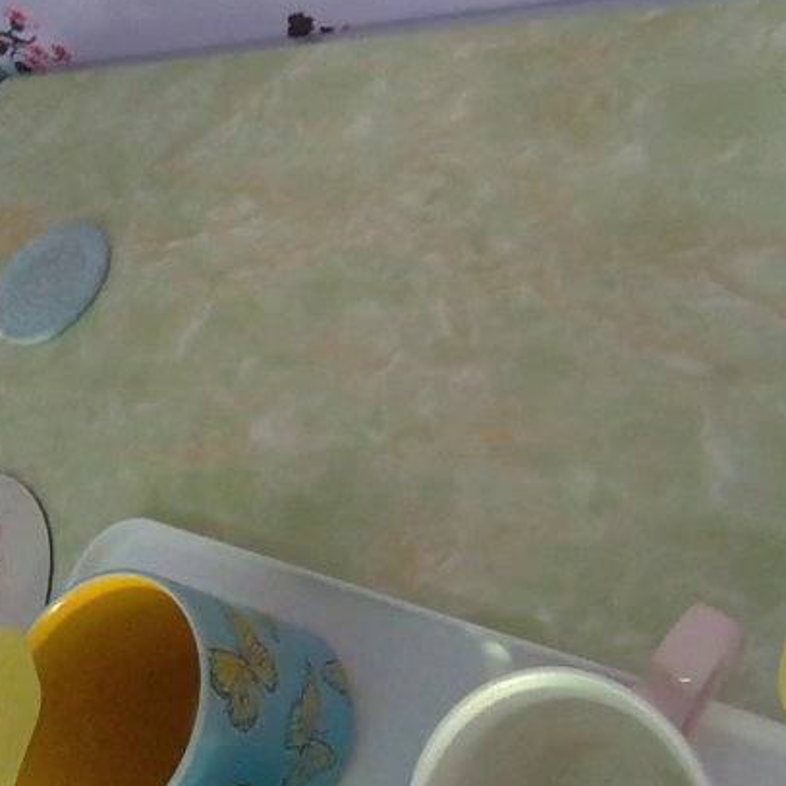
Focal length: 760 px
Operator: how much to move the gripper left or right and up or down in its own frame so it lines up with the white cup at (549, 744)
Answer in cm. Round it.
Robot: 5 cm right, then 16 cm down
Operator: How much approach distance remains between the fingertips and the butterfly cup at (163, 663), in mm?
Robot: Roughly 167 mm
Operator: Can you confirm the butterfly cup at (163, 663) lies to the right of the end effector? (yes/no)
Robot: No
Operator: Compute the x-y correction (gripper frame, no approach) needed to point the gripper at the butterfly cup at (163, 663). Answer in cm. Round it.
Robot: 10 cm left, then 18 cm down
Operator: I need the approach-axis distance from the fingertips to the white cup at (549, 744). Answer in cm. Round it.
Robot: Roughly 11 cm
